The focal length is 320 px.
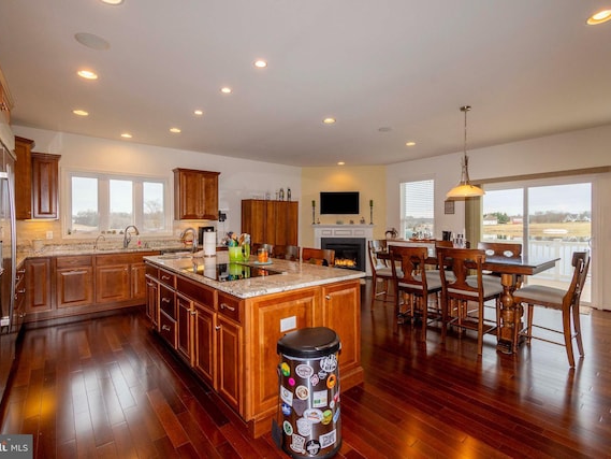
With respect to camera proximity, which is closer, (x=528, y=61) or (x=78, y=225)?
(x=528, y=61)

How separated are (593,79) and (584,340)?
2.75 m

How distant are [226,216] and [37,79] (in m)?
3.90

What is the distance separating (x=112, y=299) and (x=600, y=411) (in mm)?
5493

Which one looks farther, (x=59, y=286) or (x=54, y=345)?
(x=59, y=286)

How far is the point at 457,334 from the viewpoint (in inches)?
148

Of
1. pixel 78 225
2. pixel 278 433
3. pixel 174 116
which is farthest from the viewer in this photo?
pixel 78 225

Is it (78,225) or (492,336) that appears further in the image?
(78,225)

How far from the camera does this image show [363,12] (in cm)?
212

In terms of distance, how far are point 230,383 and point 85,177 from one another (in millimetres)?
4677

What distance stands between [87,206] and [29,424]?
3901 millimetres

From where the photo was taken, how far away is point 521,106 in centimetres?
385

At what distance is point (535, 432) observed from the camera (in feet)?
6.62

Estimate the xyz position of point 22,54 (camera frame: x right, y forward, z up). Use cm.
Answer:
(-236, 262, 146)

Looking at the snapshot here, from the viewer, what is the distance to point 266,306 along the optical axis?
6.80ft

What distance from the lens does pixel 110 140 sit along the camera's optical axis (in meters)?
5.29

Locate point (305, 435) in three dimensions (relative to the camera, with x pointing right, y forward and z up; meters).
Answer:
(0.00, 1.78, -1.15)

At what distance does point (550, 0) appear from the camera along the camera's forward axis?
201cm

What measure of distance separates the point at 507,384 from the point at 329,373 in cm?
176

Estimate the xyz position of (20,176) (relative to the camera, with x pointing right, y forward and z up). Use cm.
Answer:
(-379, 419, 70)

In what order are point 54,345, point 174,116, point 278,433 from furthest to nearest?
point 174,116, point 54,345, point 278,433

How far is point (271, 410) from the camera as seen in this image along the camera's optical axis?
209cm

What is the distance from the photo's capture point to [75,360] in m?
3.05
